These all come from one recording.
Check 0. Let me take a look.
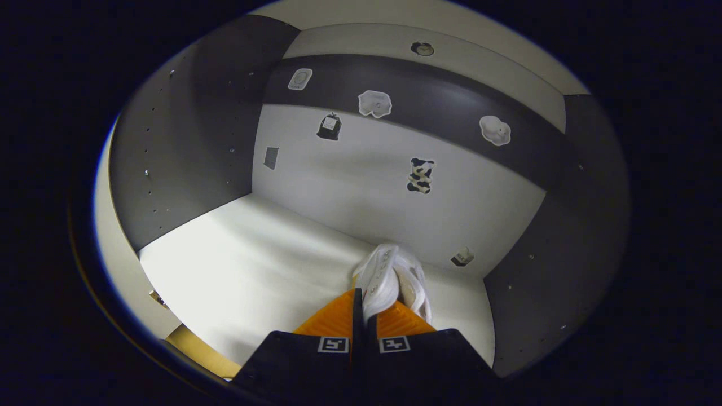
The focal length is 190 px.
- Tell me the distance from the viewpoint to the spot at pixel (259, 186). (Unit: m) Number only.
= 0.310
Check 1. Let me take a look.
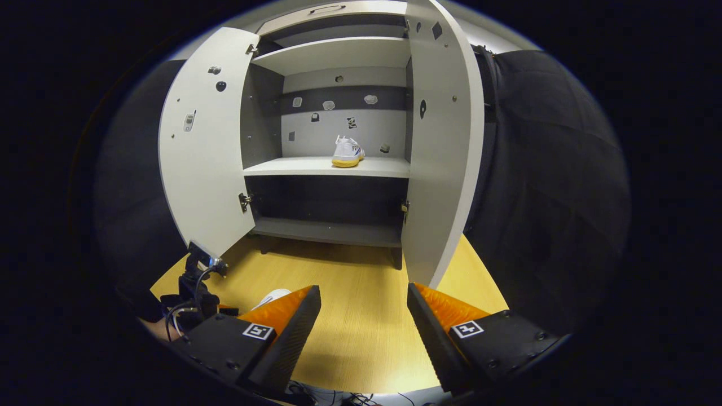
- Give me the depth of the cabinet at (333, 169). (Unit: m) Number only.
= 0.401
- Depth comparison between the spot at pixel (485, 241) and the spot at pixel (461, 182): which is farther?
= spot at pixel (485, 241)
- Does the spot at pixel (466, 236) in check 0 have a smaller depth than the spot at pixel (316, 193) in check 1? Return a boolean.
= True
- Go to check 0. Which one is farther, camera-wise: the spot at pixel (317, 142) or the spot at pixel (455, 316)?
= spot at pixel (317, 142)
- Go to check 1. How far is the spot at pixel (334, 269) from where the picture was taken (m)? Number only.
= 0.517
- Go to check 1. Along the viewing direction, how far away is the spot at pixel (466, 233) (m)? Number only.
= 1.012
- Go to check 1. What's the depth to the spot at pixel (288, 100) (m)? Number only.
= 0.563
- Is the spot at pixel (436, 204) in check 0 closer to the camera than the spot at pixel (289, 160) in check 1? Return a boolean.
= True
